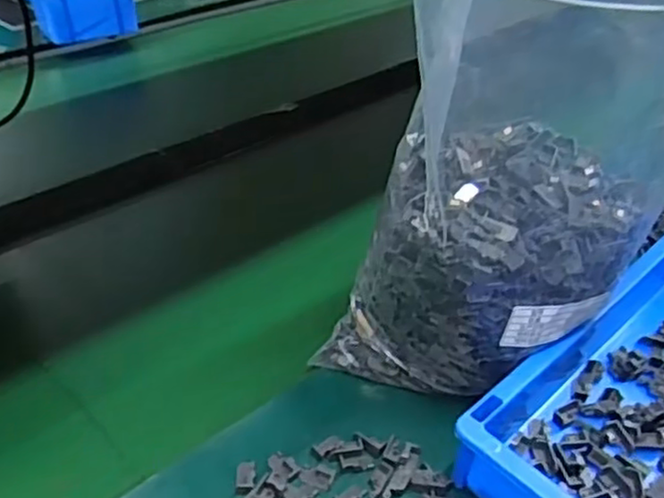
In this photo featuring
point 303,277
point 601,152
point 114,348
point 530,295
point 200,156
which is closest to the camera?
point 530,295

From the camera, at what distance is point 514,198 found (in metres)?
0.434

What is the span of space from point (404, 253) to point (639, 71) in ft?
0.619

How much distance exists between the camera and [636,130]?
44.7cm

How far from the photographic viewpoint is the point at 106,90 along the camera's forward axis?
0.959 meters

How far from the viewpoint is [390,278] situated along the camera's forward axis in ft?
1.476

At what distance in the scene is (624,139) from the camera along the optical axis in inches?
17.97

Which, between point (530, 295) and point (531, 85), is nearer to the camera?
point (530, 295)

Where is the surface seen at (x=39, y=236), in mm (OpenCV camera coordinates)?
(-272, -11, 669)

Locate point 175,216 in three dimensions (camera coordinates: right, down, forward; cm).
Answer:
(-16.7, -3.4, 76.1)

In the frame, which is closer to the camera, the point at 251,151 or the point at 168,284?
the point at 168,284

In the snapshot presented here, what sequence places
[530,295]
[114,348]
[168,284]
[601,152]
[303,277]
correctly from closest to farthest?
1. [530,295]
2. [601,152]
3. [114,348]
4. [303,277]
5. [168,284]

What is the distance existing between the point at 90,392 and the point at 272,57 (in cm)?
64.1

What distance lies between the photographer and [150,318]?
0.545m

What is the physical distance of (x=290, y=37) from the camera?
0.995 m

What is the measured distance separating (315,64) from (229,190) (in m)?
0.297

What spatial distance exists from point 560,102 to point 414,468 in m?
0.271

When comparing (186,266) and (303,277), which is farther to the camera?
(186,266)

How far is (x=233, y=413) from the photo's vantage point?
18.61 inches

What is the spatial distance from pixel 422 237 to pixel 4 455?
0.292 metres

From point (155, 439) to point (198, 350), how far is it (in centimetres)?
8.1

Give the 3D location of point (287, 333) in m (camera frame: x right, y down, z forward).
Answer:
(-0.034, 0.064, 0.539)

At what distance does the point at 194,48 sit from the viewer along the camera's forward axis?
100.0 centimetres
